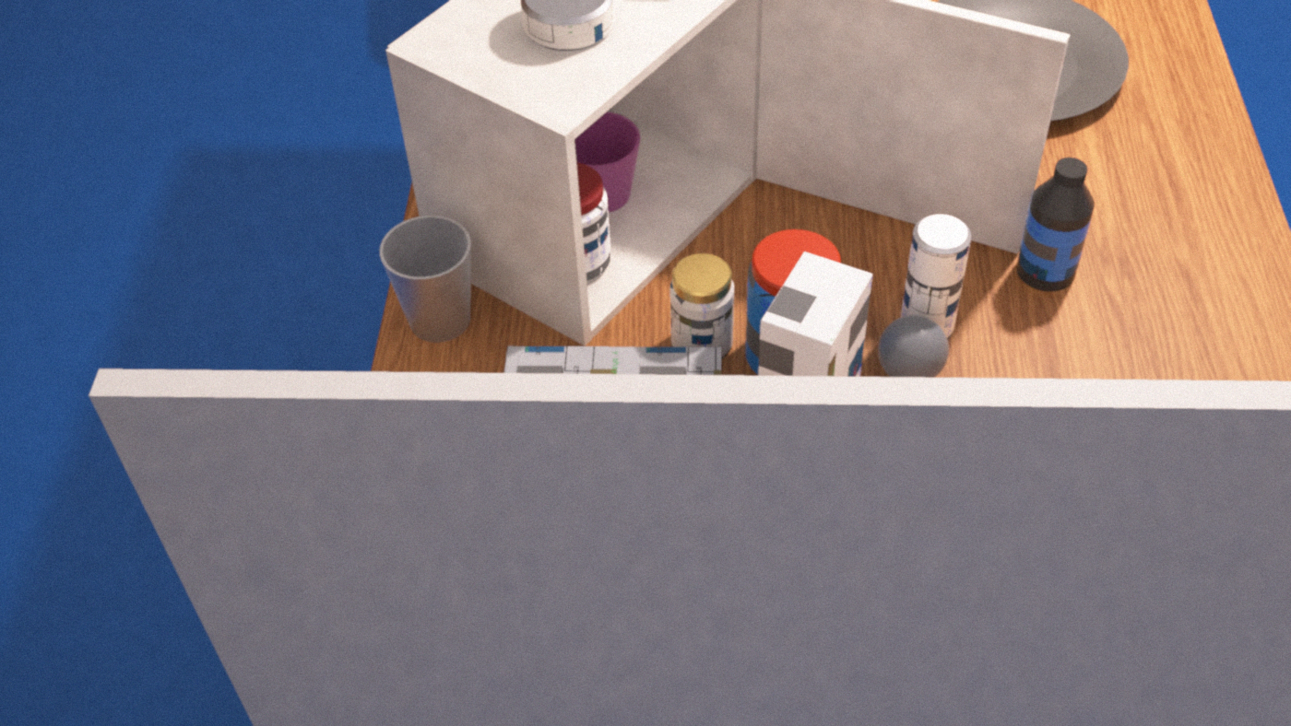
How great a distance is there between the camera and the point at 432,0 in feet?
11.282

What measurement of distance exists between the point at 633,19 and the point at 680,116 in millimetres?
261

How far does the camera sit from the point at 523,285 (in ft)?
4.742

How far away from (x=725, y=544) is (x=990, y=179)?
69.4cm

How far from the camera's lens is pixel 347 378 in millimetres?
819

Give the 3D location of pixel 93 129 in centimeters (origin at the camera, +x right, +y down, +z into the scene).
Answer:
(-120.0, -50.8, 316.2)

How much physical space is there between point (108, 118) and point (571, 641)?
2.565 metres

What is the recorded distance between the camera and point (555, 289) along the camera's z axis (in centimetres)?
141.3

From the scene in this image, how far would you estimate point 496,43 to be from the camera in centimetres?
133.3

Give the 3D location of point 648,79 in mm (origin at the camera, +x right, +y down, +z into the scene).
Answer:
(4, -311, 1596)

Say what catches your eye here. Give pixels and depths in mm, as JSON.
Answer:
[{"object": "jar", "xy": [702, 303], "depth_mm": 1356}, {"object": "cup", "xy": [429, 255], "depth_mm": 1454}]

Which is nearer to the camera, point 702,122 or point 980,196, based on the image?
point 980,196

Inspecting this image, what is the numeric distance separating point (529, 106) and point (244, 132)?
203.6 cm

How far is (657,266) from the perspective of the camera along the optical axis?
4.923 ft

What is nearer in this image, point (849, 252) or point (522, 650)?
point (522, 650)

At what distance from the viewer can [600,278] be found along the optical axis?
4.894 ft

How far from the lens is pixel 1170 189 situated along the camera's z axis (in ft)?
5.150

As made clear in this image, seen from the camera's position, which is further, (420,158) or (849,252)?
(849,252)
